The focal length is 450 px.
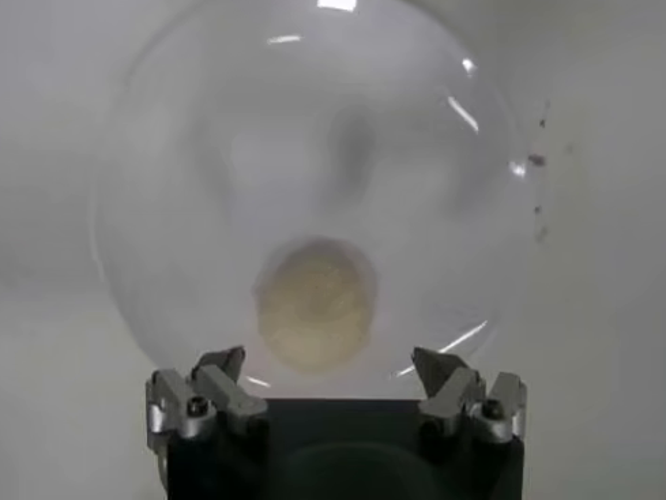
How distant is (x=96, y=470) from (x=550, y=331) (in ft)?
1.20

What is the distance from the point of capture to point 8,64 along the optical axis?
304mm

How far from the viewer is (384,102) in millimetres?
328

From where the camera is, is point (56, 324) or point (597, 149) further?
point (597, 149)

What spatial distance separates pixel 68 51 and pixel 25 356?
0.22m

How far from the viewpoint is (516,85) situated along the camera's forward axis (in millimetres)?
350

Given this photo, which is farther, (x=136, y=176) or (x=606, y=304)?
(x=606, y=304)

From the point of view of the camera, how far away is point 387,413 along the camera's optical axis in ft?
0.52

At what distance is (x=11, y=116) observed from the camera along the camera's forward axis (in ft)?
1.00

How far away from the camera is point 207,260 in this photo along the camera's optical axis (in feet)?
1.04

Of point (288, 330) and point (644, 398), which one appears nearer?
point (288, 330)

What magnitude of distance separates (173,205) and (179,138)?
4.7 cm

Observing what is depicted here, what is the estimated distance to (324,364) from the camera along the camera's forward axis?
328mm

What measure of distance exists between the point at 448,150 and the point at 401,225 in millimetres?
65

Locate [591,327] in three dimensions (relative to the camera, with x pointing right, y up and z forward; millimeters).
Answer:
(207, -62, 367)

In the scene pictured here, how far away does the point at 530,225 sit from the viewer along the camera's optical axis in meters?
0.35

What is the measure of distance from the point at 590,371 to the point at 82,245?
0.41m

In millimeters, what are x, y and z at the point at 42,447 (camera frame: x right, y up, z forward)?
(-214, -146, 314)

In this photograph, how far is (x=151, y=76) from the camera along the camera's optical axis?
295mm

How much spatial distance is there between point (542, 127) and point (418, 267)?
0.483 feet

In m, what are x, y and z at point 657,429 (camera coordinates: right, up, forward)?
(0.267, -0.148, 0.379)
